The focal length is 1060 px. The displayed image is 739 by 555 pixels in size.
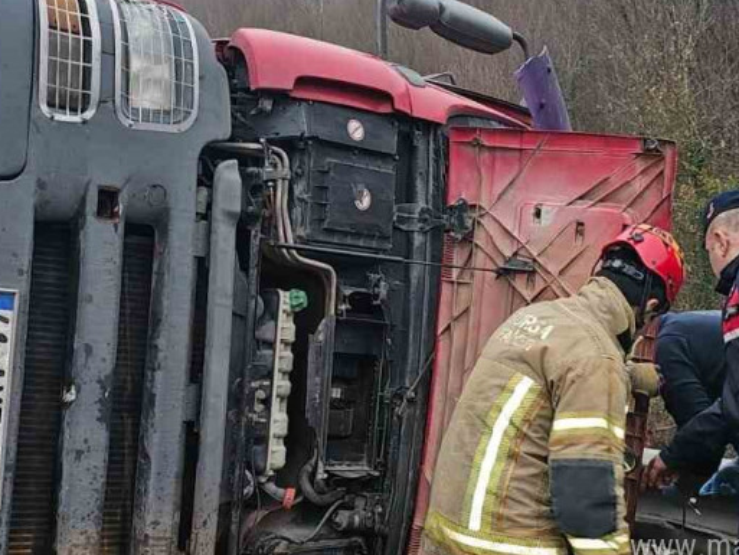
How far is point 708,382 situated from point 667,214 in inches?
25.8

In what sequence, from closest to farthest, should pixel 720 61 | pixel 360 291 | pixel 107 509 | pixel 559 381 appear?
1. pixel 559 381
2. pixel 107 509
3. pixel 360 291
4. pixel 720 61

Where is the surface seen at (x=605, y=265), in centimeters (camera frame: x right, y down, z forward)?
(66, -3, 294)

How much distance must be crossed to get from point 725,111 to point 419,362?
40.9 feet

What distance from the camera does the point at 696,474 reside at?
4.19 m

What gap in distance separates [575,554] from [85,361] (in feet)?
4.47

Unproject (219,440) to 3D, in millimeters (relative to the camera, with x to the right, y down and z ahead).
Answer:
(-428, 465, 3026)

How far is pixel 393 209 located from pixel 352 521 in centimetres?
104

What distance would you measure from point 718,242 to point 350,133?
4.02 feet

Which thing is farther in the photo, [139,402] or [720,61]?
[720,61]

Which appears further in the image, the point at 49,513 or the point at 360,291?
the point at 360,291

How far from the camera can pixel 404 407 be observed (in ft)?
11.6

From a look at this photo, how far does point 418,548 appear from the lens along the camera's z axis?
11.8ft

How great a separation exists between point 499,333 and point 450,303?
0.90m

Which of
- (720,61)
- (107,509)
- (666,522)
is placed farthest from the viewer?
(720,61)

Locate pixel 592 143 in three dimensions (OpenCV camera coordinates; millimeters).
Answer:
(810, -486, 3822)

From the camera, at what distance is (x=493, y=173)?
3.73 metres

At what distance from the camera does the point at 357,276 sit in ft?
11.6

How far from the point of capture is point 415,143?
369cm

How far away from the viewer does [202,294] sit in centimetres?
312

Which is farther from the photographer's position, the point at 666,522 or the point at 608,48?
the point at 608,48

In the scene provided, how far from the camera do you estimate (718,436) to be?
3.43 meters

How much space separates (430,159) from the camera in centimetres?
370
